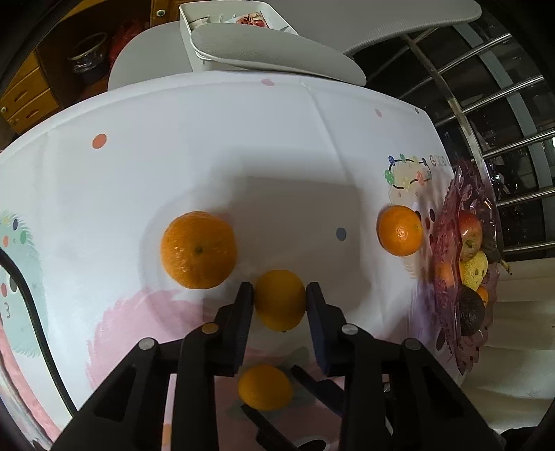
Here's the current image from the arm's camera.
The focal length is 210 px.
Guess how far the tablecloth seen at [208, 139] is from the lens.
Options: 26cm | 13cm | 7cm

13cm

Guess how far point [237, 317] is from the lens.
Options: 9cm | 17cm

9cm

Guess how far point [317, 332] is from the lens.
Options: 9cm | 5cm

9cm

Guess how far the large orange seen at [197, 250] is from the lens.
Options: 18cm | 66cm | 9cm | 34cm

9cm

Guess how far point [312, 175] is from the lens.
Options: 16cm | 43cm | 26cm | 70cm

16cm

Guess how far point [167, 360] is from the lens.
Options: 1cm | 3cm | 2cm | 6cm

6cm

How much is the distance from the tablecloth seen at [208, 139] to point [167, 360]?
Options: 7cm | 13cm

13cm

